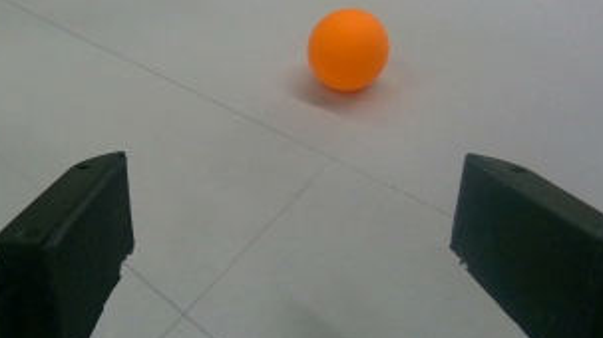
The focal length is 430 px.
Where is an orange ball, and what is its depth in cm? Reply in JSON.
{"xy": [347, 40], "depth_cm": 20.3}
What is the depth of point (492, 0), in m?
0.288
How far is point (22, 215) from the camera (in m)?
0.071
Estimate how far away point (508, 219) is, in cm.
8.1
